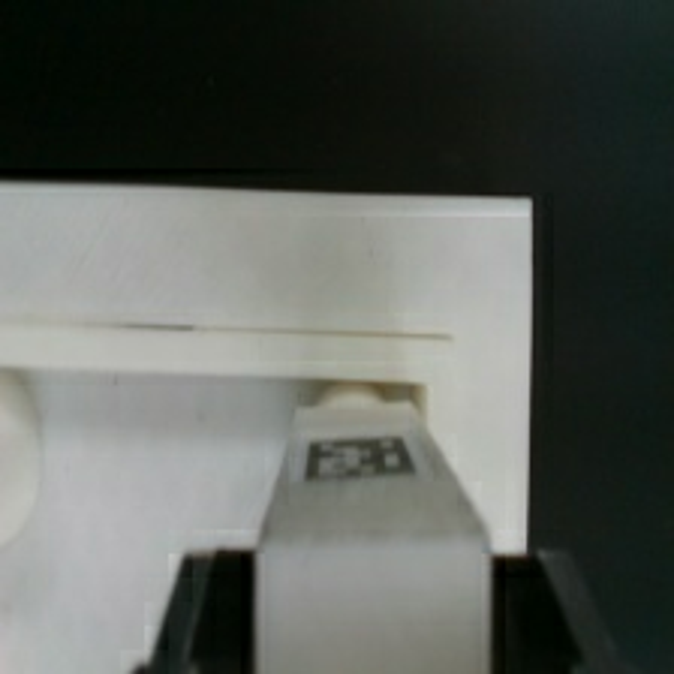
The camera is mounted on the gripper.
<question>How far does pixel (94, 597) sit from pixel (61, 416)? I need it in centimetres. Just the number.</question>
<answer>3.4</answer>
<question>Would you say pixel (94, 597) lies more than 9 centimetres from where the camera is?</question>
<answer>yes</answer>
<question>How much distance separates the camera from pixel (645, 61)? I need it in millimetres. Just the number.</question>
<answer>148</answer>
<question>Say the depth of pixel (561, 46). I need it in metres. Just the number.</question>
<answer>0.148</answer>
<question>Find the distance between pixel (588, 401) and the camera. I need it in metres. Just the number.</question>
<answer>0.152</answer>
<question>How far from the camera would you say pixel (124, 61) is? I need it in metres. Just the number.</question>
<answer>0.147</answer>
